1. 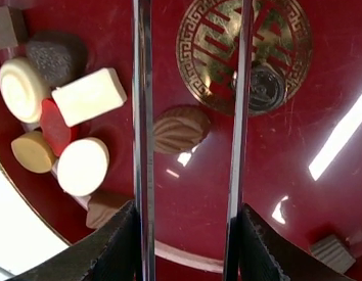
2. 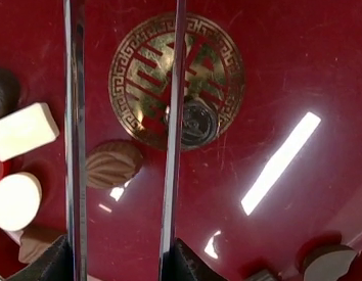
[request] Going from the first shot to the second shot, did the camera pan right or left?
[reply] right
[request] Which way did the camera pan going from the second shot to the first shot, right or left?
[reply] left
